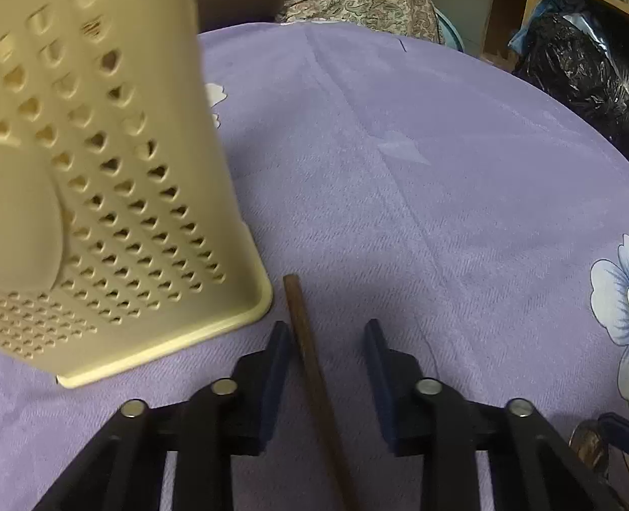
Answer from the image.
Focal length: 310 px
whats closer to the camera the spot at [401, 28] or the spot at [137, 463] the spot at [137, 463]
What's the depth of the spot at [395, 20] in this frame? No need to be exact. 52 cm
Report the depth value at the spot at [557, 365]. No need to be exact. 11 cm
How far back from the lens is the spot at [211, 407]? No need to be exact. 7 cm
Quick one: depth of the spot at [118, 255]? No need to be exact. 8 cm
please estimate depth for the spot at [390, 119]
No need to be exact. 21 cm
